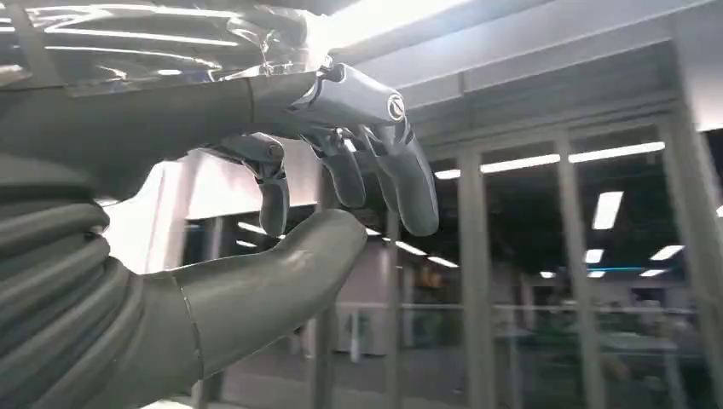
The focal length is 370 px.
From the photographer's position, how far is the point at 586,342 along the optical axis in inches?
82.02

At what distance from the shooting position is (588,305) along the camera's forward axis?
2114mm

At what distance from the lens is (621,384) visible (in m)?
1.957
